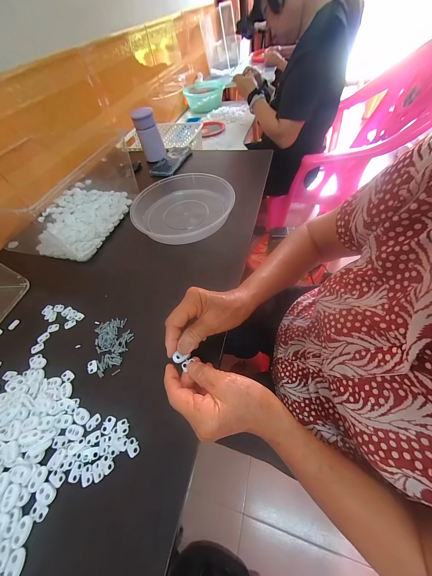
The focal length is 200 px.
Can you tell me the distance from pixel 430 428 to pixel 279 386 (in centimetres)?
21.4

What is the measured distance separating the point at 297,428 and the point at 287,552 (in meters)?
0.920

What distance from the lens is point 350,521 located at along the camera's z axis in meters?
0.191

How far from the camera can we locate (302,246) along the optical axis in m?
0.321

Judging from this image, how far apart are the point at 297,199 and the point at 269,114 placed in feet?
1.315

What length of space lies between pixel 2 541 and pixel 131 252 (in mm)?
404

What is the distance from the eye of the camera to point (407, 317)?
171mm

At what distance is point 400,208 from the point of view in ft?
0.613

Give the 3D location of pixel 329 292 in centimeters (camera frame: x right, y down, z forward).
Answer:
(14.5, 0.6, 26.0)

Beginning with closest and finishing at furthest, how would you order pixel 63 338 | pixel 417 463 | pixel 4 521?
pixel 417 463
pixel 4 521
pixel 63 338

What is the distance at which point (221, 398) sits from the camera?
0.637ft

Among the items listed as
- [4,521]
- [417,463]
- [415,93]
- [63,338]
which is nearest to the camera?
[417,463]

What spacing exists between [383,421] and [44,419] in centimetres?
38.7

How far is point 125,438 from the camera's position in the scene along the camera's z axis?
0.814ft

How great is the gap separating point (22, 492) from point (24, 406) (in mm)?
94

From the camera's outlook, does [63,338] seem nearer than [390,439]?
No

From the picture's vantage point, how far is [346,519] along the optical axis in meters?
0.192

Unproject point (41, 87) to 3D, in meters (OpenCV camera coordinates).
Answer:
(-0.464, -0.534, 0.540)

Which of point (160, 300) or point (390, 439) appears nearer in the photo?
point (390, 439)

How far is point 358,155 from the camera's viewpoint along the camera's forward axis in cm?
77.6

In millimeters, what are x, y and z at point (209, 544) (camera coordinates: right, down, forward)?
(-22, 865, 685)

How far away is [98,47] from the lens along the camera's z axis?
2.395 feet

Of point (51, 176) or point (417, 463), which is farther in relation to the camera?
point (51, 176)
